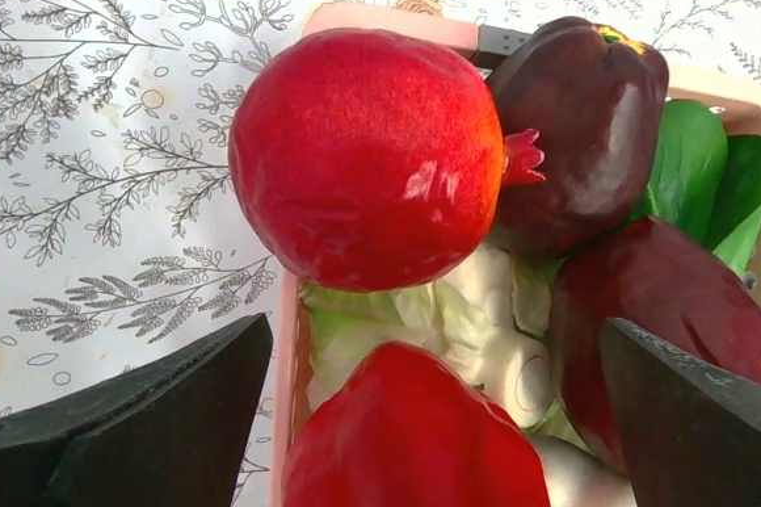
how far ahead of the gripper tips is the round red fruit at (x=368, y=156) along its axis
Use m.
approx. 0.018 m

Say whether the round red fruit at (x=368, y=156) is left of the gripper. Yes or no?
yes

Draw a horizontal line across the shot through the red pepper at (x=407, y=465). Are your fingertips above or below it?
above

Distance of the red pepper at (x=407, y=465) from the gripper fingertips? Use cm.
approx. 3.4 cm

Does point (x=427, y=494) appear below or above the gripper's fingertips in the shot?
below

